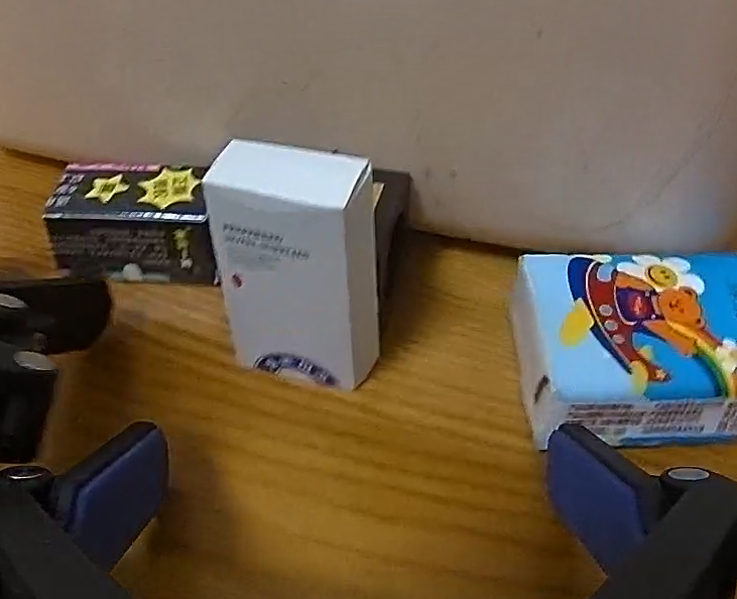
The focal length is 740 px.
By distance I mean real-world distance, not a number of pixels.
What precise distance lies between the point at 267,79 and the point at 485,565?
0.130m

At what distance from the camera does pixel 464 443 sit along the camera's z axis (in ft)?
0.564

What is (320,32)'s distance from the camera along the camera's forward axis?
0.174 meters

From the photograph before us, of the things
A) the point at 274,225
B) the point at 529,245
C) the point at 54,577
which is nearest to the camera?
the point at 54,577

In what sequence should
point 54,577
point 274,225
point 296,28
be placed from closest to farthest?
point 54,577 → point 274,225 → point 296,28

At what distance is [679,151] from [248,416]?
12.2 centimetres

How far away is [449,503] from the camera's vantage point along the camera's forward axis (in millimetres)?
161

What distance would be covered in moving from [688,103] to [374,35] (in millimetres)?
75

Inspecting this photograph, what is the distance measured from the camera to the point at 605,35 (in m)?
0.150

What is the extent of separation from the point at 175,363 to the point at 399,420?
0.195ft

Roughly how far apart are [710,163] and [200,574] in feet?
0.497

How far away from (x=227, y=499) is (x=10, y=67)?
0.511 feet

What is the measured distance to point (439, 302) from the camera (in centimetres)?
20.4

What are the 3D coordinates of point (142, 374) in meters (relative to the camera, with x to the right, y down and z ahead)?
(-0.058, 0.020, 0.187)

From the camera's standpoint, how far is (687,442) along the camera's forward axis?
0.165 meters

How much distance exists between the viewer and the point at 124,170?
0.691ft

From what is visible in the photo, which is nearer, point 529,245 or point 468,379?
point 468,379

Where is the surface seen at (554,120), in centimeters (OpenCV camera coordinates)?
(4.4, -4.2, 17.1)

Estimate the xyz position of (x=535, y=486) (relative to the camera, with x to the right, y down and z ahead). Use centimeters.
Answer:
(3.7, 4.2, 16.3)

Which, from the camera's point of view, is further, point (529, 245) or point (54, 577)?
point (529, 245)

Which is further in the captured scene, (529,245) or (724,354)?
(529,245)

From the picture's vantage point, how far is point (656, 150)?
17.0 centimetres

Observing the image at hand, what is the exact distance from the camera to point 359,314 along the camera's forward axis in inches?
6.59
